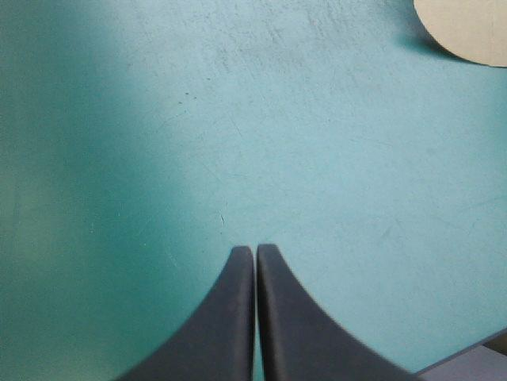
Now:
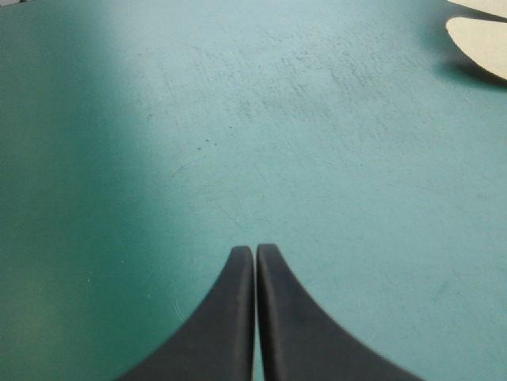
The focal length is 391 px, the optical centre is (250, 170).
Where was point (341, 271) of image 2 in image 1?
[305, 221]
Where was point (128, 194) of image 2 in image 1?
[117, 150]
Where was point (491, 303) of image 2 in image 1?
[422, 246]
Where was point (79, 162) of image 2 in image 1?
[66, 116]
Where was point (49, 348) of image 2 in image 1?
[67, 289]
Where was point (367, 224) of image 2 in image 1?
[329, 178]
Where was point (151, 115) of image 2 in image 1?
[130, 64]
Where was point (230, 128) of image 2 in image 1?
[208, 79]
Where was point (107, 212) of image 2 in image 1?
[99, 168]
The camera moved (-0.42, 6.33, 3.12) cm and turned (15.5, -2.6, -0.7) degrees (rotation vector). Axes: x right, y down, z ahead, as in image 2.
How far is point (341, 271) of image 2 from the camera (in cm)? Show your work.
In image 1: (305, 221)
Lens distortion: small
Corrected for the turn = (305, 221) rotated by (-15.5, 2.6, 0.7) degrees = (327, 337)
Parallax in y = 337 - 271 = 66 px
Pixels from centre = 337 - 170 = 167 px
Depth = (focal length · move down - pixels from centre · move ahead) / parallax = (391 · 6.33 - 167 · 3.12) / 66 = (2475.03 - 521.04) / 66 = 1953.99 / 66 = 29.6 cm
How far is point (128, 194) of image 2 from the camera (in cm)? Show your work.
In image 1: (117, 150)
Lens distortion: small
Corrected for the turn = (117, 150) rotated by (-15.5, 2.6, 0.7) degrees = (133, 255)
Parallax in y = 255 - 194 = 61 px
Pixels from centre = 255 - 170 = 85 px
Depth = (focal length · move down - pixels from centre · move ahead) / parallax = (391 · 6.33 - 85 · 3.12) / 61 = (2475.03 - 265.2) / 61 = 2209.83 / 61 = 36.2 cm
